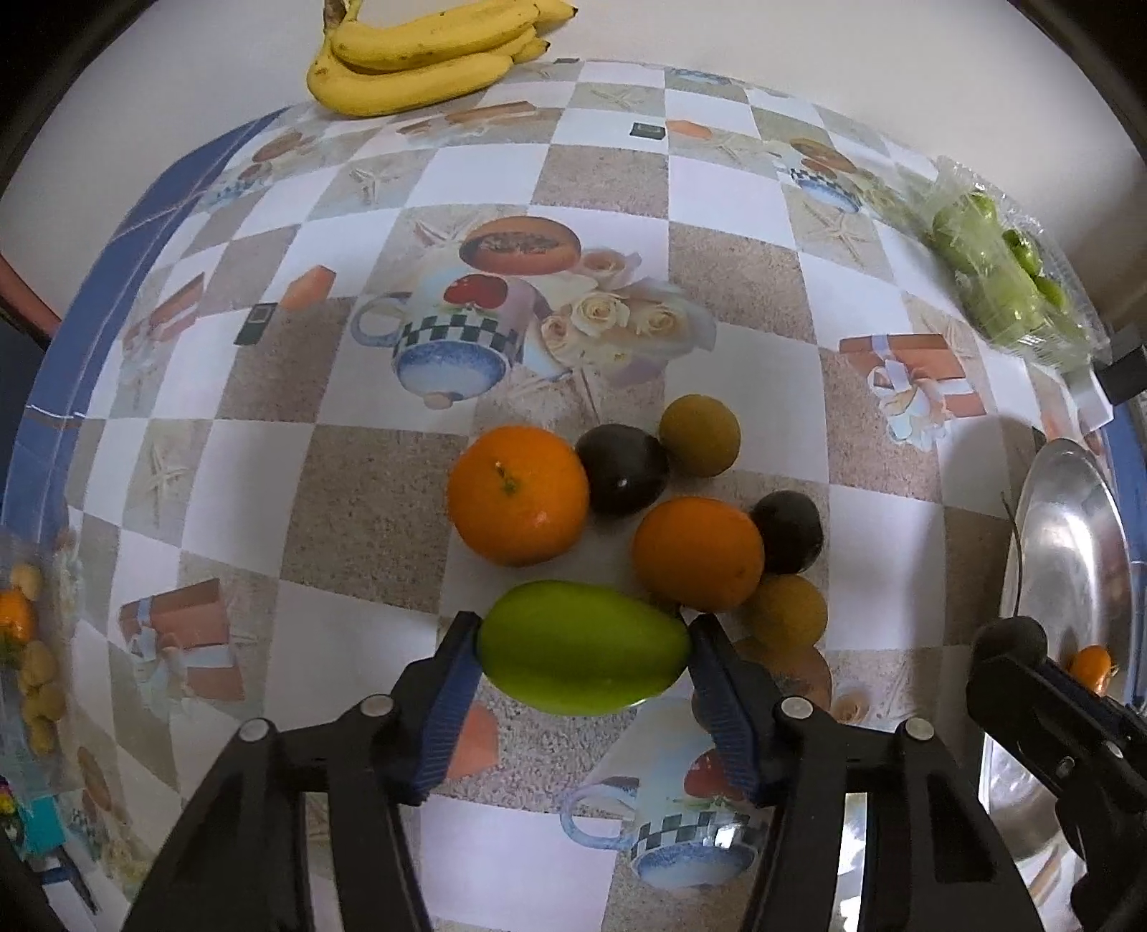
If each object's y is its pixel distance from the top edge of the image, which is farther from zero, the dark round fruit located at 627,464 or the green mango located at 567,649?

The green mango

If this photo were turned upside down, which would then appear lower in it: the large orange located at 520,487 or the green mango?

The large orange

